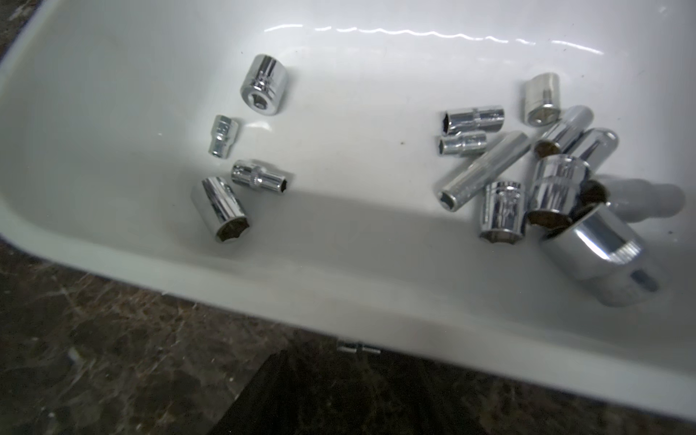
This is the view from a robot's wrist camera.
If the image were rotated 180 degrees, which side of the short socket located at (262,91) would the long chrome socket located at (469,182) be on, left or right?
Left

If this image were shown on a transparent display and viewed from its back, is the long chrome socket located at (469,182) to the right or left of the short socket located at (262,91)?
Left

